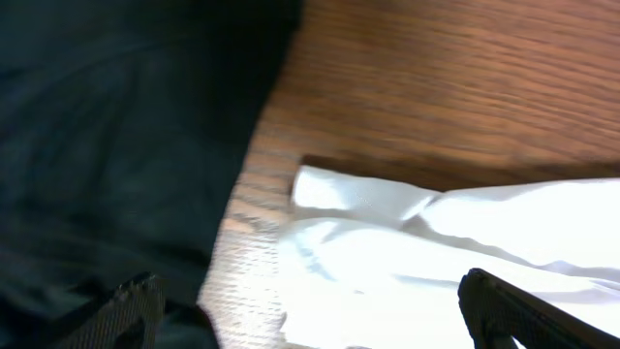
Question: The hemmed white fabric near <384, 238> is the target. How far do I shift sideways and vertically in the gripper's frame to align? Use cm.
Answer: Right by 4.2 cm, down by 4.2 cm.

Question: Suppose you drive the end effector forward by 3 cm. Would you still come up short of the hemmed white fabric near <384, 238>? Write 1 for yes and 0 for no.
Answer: 1

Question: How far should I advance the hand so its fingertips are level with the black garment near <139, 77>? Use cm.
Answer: 10.9 cm.

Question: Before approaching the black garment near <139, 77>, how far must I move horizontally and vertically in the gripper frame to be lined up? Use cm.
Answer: Left by 9.6 cm, up by 4.5 cm.

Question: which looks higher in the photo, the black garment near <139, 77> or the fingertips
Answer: The black garment near <139, 77>.

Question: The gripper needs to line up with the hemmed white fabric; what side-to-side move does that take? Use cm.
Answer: Right by 4.2 cm.

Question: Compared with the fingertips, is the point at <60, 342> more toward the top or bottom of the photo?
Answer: Bottom.

